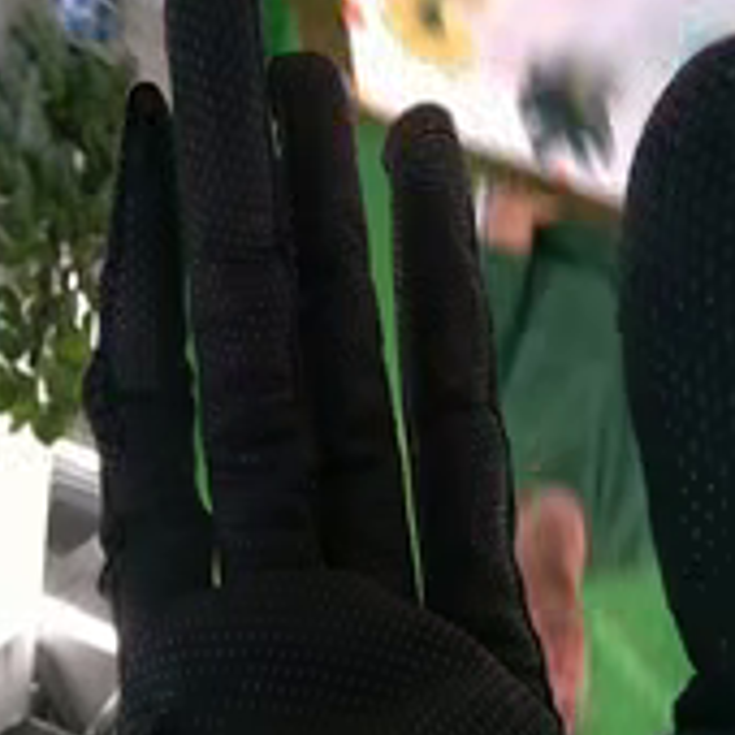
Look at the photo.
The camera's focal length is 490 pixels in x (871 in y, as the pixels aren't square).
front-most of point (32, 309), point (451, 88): point (451, 88)
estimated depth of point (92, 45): 2.16 m
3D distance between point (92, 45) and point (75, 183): 0.37 m
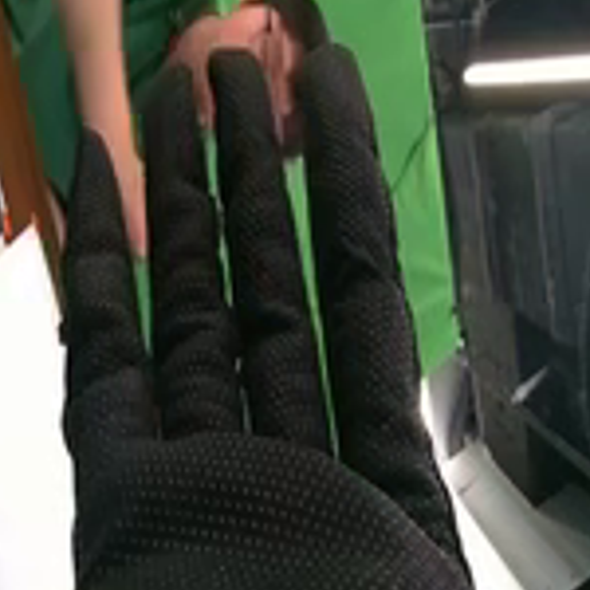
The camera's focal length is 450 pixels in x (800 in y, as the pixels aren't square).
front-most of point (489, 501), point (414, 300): point (414, 300)
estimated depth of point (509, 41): 2.13 m
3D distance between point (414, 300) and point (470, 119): 1.12 m
